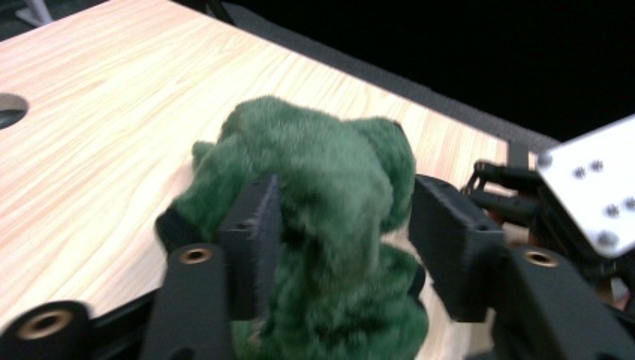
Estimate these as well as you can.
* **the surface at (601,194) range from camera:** 145mm.
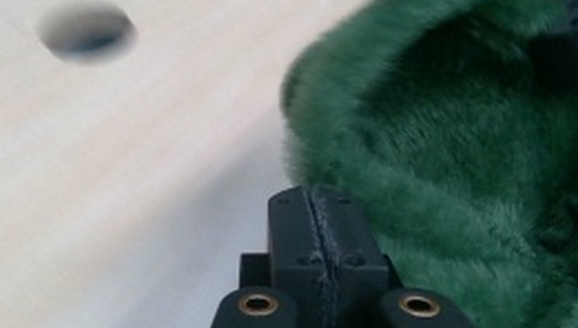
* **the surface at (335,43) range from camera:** 135mm.
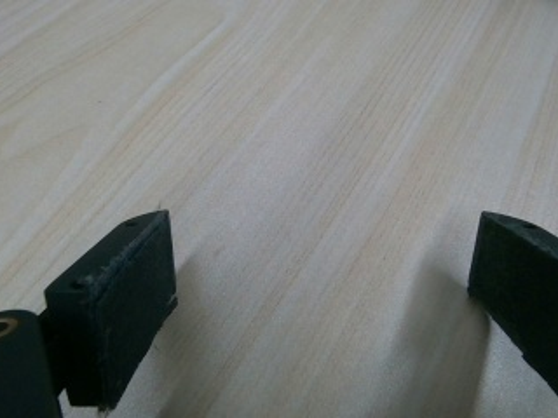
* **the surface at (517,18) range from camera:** 155mm.
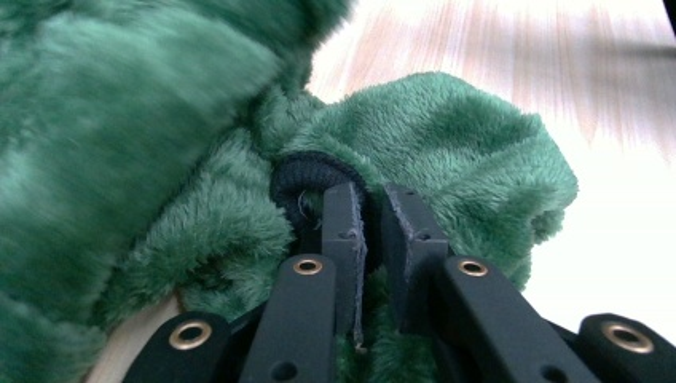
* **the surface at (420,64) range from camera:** 185mm.
